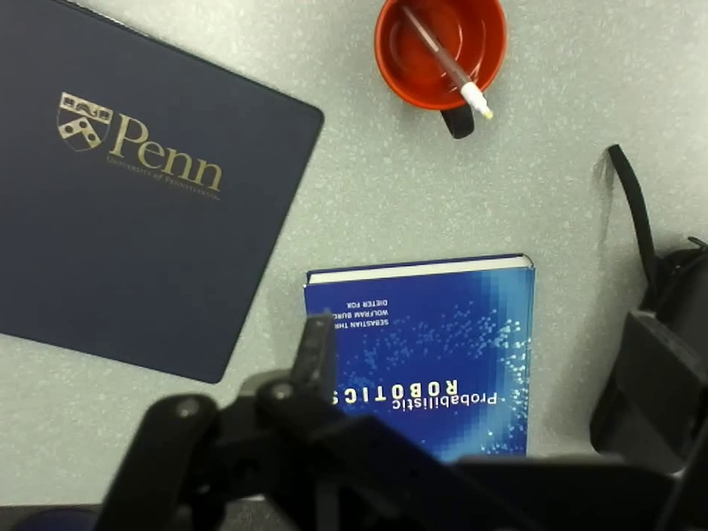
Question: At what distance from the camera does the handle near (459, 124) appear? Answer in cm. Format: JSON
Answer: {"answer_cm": 40.8}

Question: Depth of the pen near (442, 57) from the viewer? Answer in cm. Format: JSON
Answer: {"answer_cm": 39.5}

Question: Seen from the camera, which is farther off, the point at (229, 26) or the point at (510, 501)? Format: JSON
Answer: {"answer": "point at (229, 26)"}

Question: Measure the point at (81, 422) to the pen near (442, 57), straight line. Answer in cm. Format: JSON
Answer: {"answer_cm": 50.9}

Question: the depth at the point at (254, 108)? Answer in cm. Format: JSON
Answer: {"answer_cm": 45.7}

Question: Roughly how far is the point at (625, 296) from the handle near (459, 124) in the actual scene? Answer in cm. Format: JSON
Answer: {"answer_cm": 28.0}

